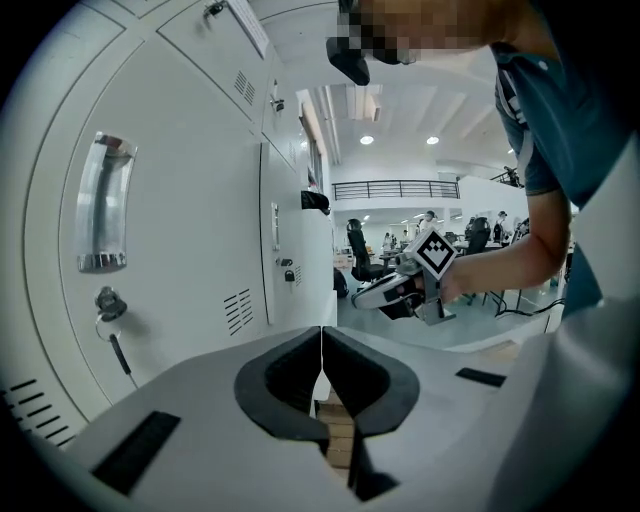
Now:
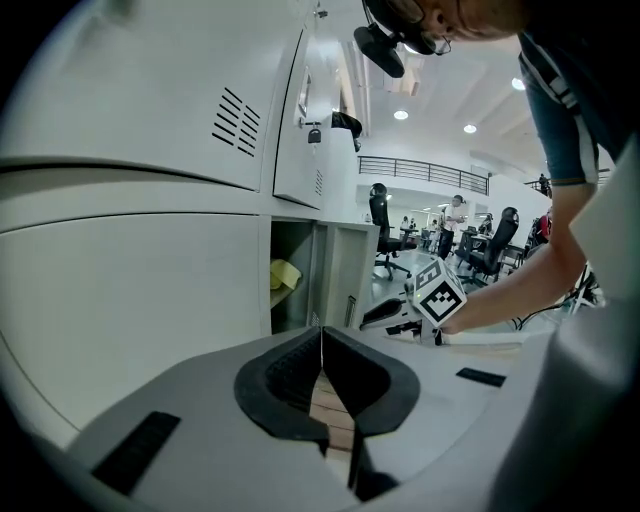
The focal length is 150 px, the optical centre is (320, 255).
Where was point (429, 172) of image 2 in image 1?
[400, 188]
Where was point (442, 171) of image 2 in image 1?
[412, 185]
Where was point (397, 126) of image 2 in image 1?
[364, 150]
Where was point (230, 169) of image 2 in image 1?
[242, 339]
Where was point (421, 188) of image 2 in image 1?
[395, 205]
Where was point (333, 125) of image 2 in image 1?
[303, 207]
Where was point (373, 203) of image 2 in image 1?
[351, 236]
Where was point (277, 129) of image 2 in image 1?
[259, 282]
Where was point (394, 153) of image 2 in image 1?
[365, 175]
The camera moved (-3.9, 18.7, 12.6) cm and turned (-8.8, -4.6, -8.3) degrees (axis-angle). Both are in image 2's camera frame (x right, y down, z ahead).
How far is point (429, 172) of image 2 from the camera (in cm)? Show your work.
In image 1: (400, 188)
Lens distortion: too large to triangulate
Depth ≈ 476.2 cm
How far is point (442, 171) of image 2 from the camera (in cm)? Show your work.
In image 1: (412, 185)
Lens distortion: too large to triangulate
Depth ≈ 461.6 cm
